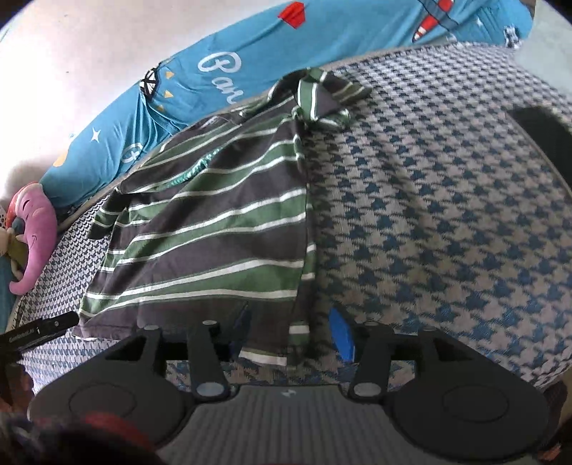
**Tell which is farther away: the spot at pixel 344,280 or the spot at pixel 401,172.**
spot at pixel 401,172

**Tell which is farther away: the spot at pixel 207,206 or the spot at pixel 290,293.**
spot at pixel 207,206

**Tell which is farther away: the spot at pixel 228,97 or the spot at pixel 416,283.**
spot at pixel 228,97

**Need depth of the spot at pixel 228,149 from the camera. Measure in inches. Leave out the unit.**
13.3

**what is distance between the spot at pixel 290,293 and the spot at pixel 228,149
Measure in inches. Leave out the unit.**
9.1

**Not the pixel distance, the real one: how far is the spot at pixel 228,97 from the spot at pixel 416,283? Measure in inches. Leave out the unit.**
18.8

